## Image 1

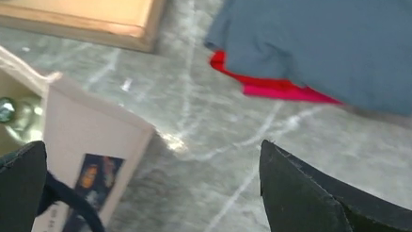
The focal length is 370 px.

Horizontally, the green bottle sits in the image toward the left.
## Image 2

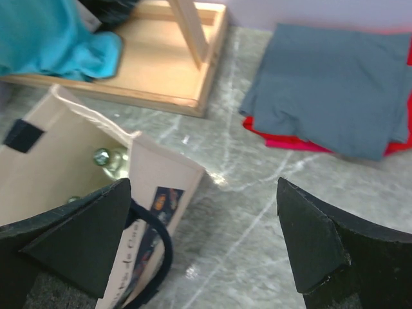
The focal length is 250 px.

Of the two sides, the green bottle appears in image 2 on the left.
